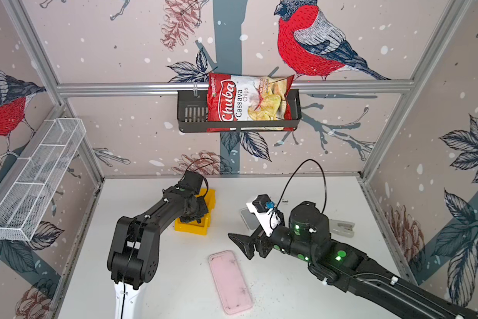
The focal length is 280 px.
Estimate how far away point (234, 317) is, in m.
0.847
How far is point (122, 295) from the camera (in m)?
0.600
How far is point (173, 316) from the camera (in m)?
0.852
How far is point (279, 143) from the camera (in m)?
1.166
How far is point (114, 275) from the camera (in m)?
0.602
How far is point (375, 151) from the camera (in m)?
1.163
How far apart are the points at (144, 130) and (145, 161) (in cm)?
15.8
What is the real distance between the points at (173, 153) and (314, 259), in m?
0.808
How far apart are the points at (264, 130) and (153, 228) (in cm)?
53.8
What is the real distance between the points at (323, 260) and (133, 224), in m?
0.403
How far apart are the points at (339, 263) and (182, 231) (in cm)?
61.2
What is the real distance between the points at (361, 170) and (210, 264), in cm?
82.1
